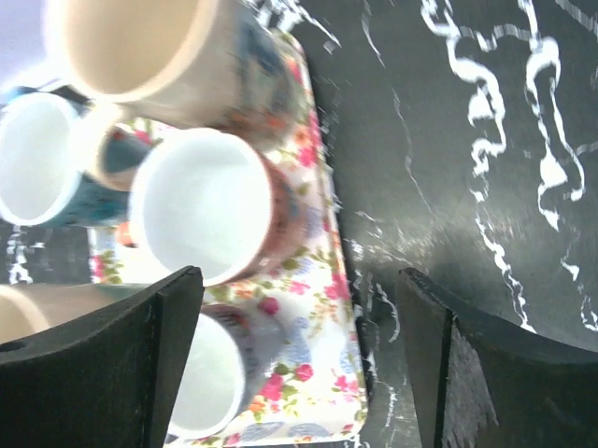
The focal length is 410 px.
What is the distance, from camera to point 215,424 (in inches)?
8.51

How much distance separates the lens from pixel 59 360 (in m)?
0.07

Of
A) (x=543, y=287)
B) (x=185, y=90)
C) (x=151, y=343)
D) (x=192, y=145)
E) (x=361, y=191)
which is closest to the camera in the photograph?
(x=151, y=343)

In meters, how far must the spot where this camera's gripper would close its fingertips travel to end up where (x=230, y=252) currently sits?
0.08

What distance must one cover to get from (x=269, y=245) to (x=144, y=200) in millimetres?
73

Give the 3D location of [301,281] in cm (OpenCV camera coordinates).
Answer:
(0.2, 4.2, 29.7)

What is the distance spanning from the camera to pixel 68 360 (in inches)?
2.80

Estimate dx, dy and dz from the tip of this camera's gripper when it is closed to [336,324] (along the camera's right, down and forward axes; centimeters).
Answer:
(2.8, 5.2, 13.6)

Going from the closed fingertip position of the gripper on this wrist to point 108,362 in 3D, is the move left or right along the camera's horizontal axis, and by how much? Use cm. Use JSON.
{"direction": "left", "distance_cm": 3.8}

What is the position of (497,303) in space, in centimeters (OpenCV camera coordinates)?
(12.7, 5.1, 25.3)

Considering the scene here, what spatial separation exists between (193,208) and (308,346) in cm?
13.7

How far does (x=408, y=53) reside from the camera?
0.28m

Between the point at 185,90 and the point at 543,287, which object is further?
the point at 543,287

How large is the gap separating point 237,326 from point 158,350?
12.3 centimetres

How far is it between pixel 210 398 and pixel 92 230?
22.1 cm

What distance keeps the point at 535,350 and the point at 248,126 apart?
0.22m

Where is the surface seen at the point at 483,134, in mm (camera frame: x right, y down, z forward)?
(122, -59, 263)

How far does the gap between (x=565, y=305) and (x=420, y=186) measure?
11.7 cm

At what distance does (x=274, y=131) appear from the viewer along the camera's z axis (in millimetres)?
286

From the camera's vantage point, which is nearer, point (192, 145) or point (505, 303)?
point (192, 145)

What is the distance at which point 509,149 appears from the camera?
0.841 feet

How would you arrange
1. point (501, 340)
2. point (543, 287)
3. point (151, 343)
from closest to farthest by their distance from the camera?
point (501, 340) < point (151, 343) < point (543, 287)

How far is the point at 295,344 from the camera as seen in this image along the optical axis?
296mm

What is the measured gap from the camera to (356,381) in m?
0.28

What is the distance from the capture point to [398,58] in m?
0.29

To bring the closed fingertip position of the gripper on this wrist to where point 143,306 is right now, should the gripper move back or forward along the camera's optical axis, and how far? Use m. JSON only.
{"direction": "back", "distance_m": 0.047}

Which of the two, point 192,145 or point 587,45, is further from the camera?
point 587,45
